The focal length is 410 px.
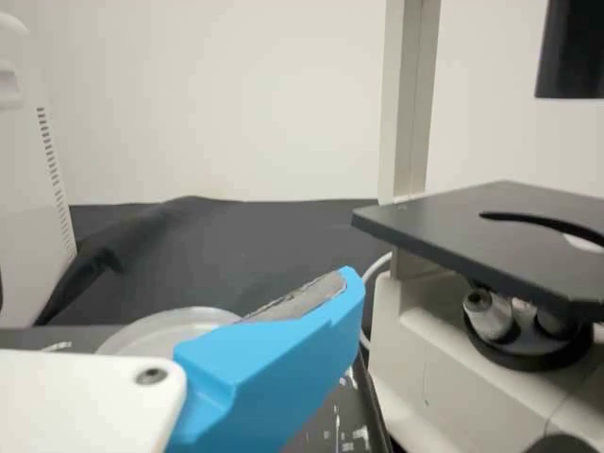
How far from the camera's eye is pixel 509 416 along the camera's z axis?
0.252m

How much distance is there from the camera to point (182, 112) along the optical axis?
1.218 metres

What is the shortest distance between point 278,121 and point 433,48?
896 millimetres

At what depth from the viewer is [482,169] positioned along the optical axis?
1.149 metres

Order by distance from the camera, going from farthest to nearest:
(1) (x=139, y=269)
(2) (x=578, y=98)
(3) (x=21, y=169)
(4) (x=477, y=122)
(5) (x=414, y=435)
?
(4) (x=477, y=122), (1) (x=139, y=269), (3) (x=21, y=169), (5) (x=414, y=435), (2) (x=578, y=98)

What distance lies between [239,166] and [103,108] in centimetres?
43.3

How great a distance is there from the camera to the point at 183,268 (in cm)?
77.5

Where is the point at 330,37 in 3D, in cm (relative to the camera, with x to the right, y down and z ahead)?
(8.7, -50.7, 110.3)

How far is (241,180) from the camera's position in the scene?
4.234 feet

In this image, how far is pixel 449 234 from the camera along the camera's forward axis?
253mm

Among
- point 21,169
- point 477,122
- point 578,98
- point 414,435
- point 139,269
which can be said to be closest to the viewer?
point 578,98

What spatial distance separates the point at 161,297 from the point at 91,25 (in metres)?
0.899

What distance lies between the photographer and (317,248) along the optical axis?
2.849ft

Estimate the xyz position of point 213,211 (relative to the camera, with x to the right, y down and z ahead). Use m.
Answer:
(-0.235, -0.044, 1.147)

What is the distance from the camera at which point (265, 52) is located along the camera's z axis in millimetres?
1130

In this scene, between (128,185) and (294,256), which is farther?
(128,185)

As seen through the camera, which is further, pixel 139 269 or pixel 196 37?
pixel 196 37

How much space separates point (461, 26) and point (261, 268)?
0.772 m

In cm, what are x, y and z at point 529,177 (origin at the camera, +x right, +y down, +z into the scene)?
(63.7, -13.6, 114.1)

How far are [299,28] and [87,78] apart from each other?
632mm

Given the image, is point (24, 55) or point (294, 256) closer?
point (24, 55)

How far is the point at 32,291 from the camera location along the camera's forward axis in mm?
520

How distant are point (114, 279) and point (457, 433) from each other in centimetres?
57.3
